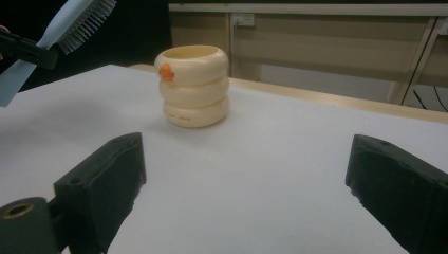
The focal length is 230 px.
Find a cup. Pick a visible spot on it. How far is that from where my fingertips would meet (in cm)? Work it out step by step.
Where the fingertips would meet: pixel (241, 140), depth ≈ 11.2 cm
Cup: pixel (193, 85), depth ≈ 30.1 cm
Ahead = object depth - fingertip depth = 30.1 - 11.2 = 18.9 cm
Right of the fingertips ≈ -4.8 cm
Down from the fingertips ≈ -6.1 cm
Total distance = √(ahead² + right² + down²) = √(18.9² + (-4.8)² + (-6.1)²) = 20.4 cm
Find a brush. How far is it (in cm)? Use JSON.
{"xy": [63, 26], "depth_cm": 29.2}
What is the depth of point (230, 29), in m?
1.711
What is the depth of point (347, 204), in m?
0.211
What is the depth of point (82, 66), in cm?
92.1
